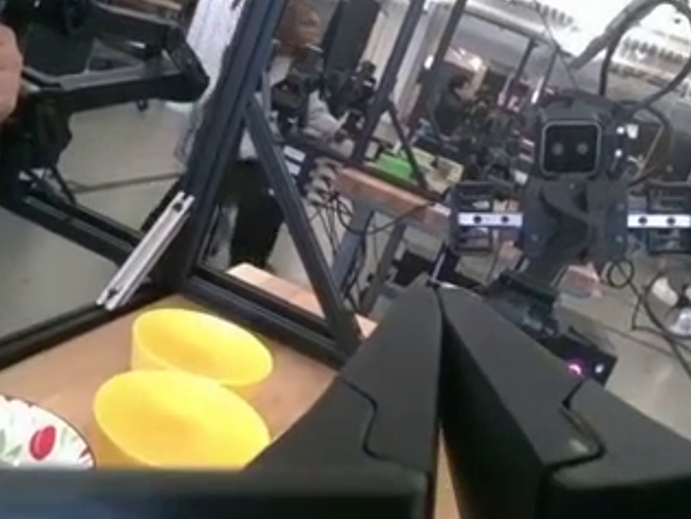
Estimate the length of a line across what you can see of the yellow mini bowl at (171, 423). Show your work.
Real span ≈ 12.5 cm
Edges: (95, 419), (261, 419)
Span in pixels = 261 - 95 = 166 px
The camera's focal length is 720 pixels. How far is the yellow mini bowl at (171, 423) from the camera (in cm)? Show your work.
Distance = focal length * real span / span in pixels = 720 * 12.5 / 166 = 54.2 cm
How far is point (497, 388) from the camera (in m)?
0.07
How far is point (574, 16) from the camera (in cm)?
433.0
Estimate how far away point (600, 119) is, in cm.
57.1
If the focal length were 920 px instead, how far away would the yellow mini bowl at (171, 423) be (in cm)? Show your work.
Distance = focal length * real span / span in pixels = 920 * 12.5 / 166 = 69.3 cm
